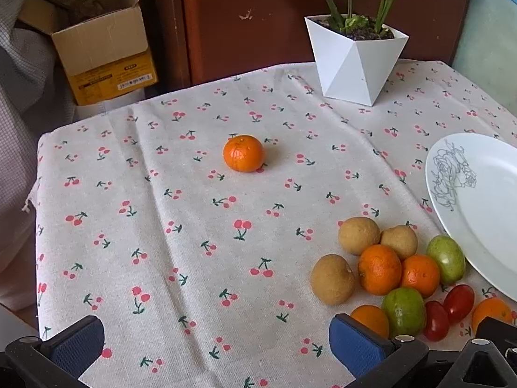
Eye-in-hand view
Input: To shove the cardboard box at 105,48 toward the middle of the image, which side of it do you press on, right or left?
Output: left
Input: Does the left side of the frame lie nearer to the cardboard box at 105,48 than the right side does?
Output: yes
